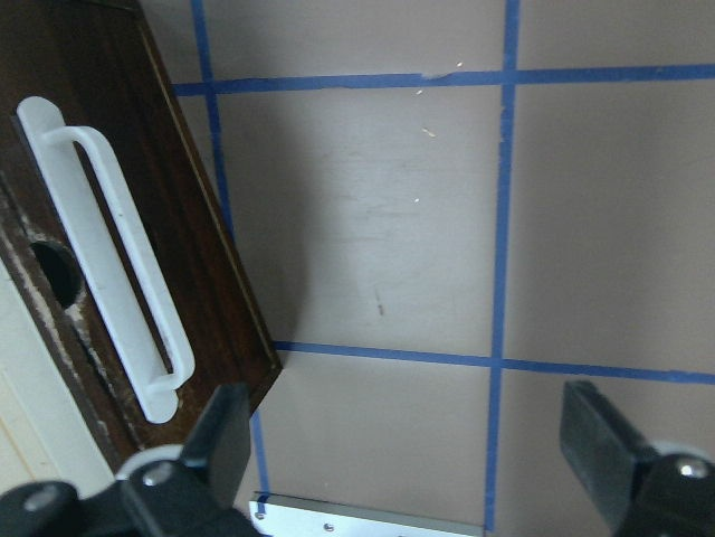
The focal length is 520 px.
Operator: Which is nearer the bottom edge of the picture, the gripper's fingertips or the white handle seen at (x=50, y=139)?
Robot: the gripper's fingertips
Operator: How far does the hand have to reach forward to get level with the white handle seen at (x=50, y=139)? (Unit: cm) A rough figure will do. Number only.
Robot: 14
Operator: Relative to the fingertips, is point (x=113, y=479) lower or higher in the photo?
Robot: lower
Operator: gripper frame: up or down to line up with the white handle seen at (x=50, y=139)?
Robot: up
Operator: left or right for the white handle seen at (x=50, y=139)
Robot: left
